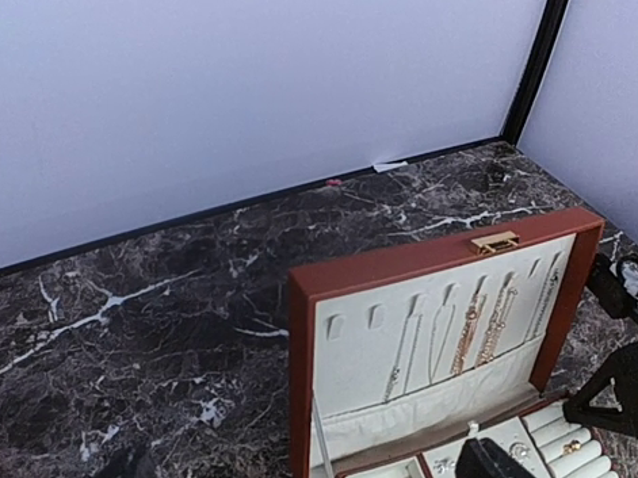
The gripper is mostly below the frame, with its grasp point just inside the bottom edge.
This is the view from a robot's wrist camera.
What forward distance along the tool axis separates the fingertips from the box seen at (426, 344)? ~6.6 inches.
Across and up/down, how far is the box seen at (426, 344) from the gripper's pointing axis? 3.1 inches right / 4.0 inches down.
